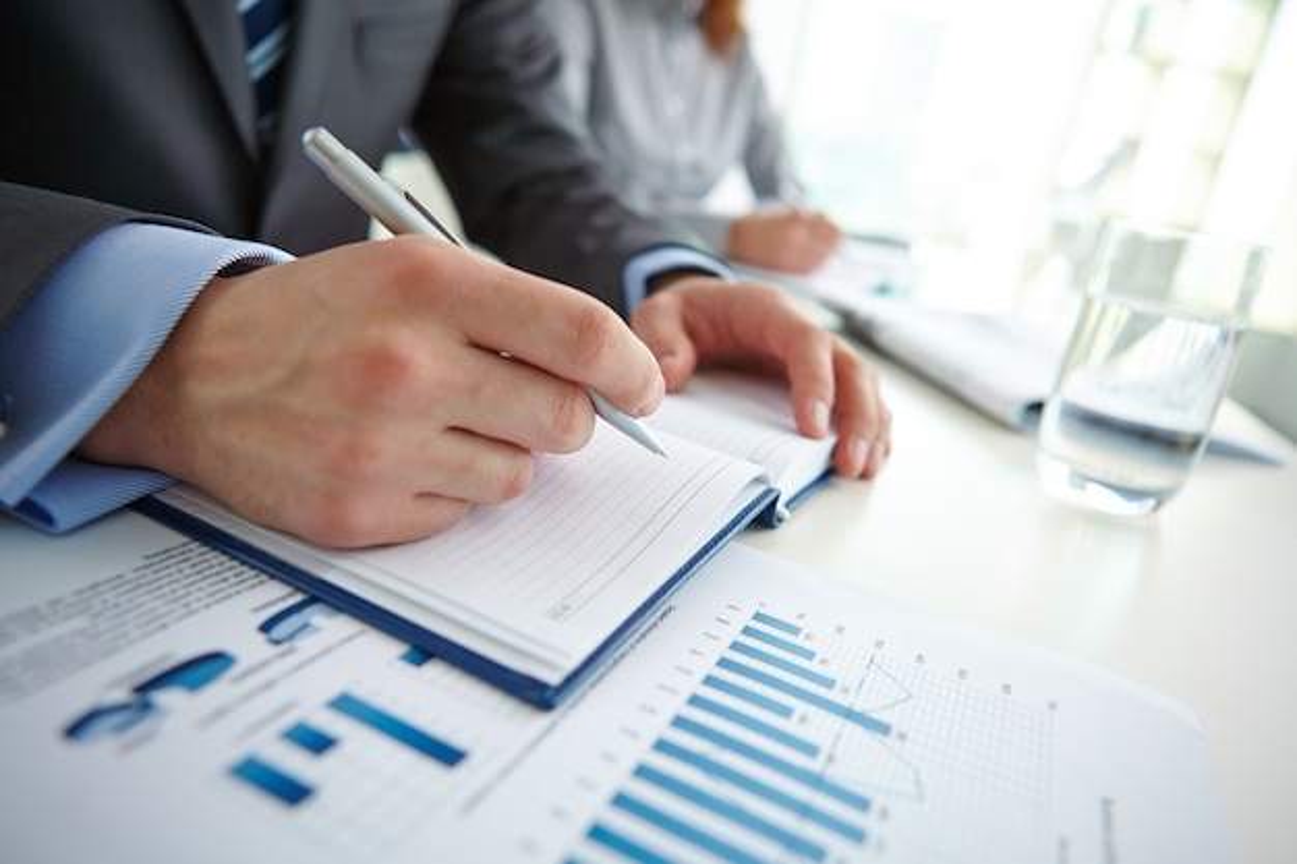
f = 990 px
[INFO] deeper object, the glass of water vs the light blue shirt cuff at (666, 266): light blue shirt cuff
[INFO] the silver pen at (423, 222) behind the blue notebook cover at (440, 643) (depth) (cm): 6.2
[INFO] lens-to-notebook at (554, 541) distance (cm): 28.8
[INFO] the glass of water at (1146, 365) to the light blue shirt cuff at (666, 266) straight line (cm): 25.5
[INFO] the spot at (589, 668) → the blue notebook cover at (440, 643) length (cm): 3.7
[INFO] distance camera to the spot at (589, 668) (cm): 24.5
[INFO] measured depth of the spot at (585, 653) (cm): 24.1
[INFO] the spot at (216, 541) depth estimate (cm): 27.6
